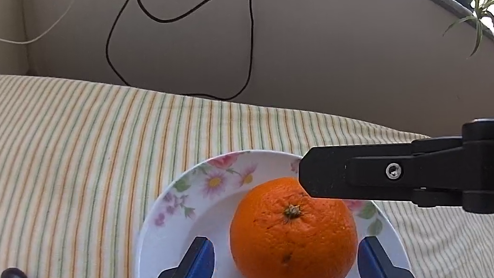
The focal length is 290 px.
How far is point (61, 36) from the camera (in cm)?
33.1
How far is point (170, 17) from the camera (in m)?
0.36
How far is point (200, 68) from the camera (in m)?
0.45
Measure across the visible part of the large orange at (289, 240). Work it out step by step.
Real span: about 6.9 cm
Edges: (234, 213), (349, 270)
Span in the image = sqrt((349 - 234)^2 + (270 - 213)^2) = 128 px
